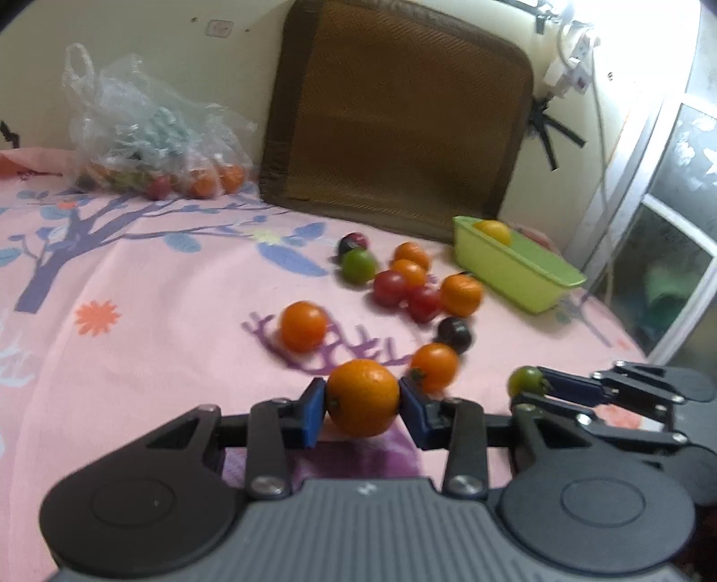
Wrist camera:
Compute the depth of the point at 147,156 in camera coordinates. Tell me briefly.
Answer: I'd say 27.4cm.
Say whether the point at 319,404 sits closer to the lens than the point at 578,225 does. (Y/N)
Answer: Y.
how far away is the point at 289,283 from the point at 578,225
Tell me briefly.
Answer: 67.0cm or so.
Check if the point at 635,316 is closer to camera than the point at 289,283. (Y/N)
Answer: N.
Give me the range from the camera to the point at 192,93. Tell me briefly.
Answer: About 32.5cm from the camera.
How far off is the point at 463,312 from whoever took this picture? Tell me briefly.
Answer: It's about 28.9cm away.
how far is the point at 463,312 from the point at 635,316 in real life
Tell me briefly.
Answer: Around 53.4cm, point to point.
